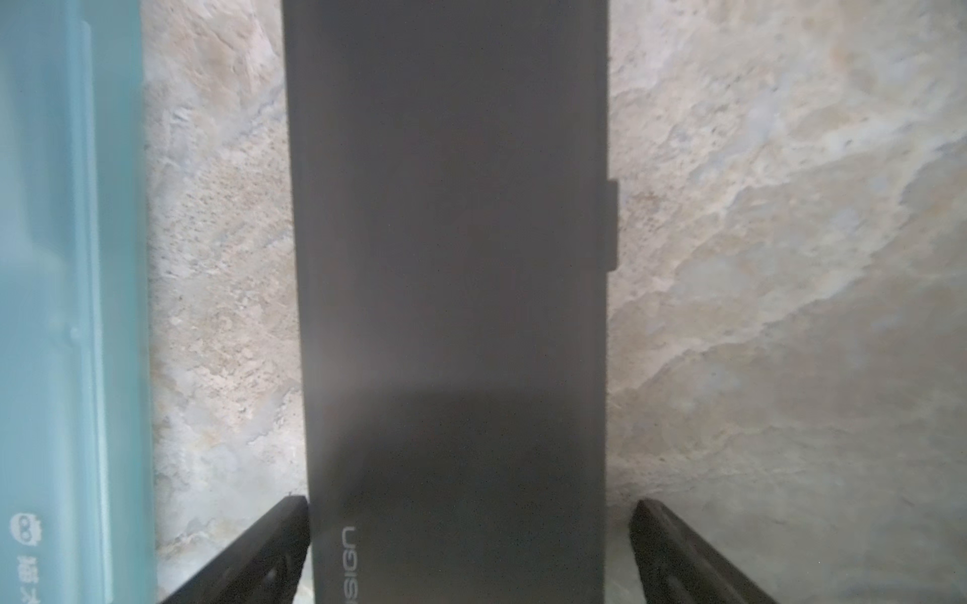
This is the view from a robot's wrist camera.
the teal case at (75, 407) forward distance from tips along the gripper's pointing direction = 1.5 cm.
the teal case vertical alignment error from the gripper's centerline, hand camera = Up: 2.0 cm.
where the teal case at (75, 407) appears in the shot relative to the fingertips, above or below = Above.
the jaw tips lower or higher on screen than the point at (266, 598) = Higher.
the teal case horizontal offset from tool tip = Left: 11.8 cm.
